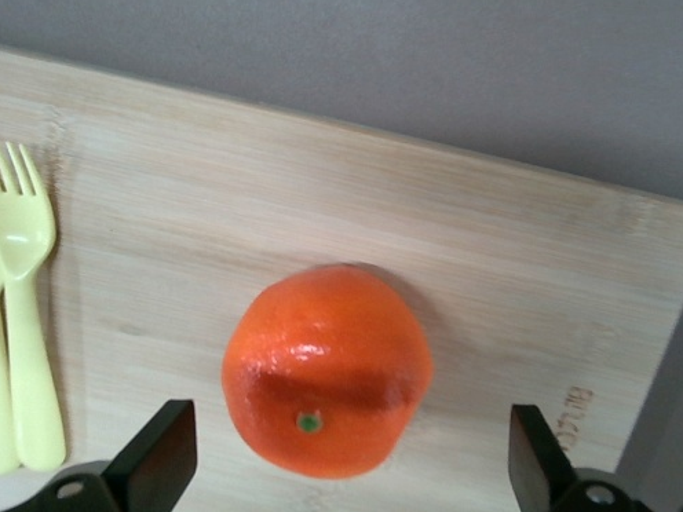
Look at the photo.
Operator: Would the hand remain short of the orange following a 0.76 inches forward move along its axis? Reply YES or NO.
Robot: NO
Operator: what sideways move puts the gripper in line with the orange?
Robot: left: 0.4 inches
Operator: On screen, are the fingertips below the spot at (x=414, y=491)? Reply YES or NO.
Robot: NO
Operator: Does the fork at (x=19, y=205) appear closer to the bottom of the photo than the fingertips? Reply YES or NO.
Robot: NO
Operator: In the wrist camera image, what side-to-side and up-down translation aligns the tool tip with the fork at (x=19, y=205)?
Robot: left: 5.6 inches / up: 2.7 inches
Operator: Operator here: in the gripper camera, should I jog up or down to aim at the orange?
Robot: up
